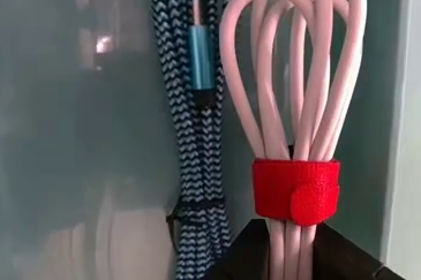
<question>How far does the red strap at x=294, y=188 lie from the point of view of this shot?</question>
<answer>About 8.3 cm</answer>
<question>Jaw opening for the red strap at x=294, y=188?</question>
<answer>About 1.9 cm</answer>
